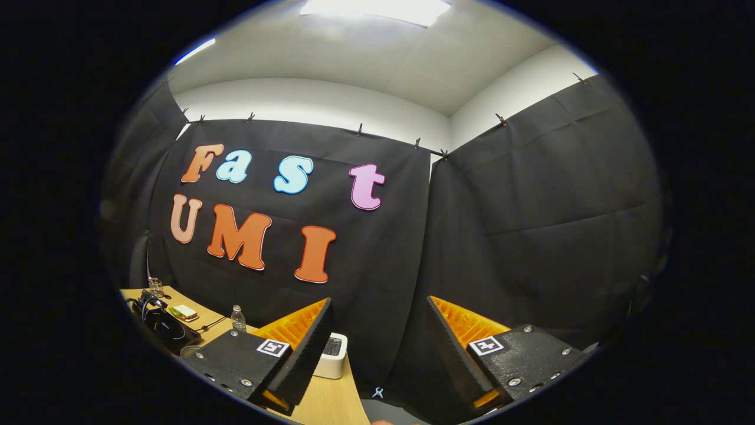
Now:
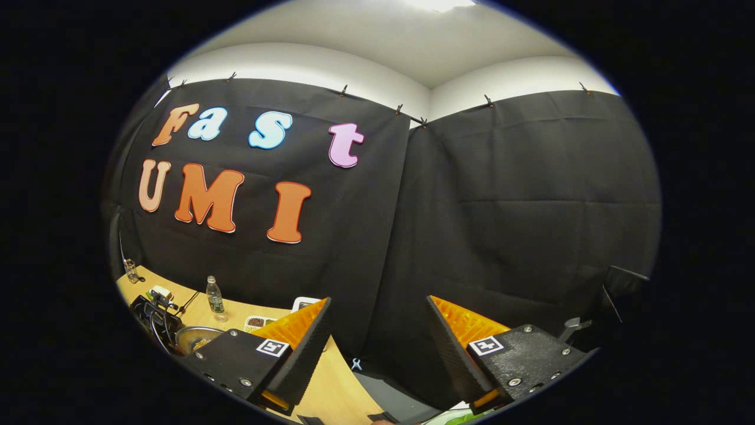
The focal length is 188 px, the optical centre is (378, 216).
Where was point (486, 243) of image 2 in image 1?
[514, 277]
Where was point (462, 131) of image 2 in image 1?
[480, 158]
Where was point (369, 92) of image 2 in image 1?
[385, 129]
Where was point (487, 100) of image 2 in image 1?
[500, 119]
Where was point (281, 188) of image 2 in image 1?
[306, 232]
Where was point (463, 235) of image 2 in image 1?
[491, 270]
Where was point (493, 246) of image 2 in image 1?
[521, 280]
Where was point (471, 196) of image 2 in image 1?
[496, 228]
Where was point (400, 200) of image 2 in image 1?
[428, 238]
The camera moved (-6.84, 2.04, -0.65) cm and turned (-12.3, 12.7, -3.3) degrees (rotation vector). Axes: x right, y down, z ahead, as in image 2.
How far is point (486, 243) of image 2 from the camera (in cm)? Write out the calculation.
Same point in image 1: (514, 277)
Lens distortion: too large to triangulate
Depth ≈ 53.0 cm
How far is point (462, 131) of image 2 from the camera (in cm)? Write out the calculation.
Same point in image 1: (480, 158)
Lens distortion: too large to triangulate
Depth ≈ 67.3 cm
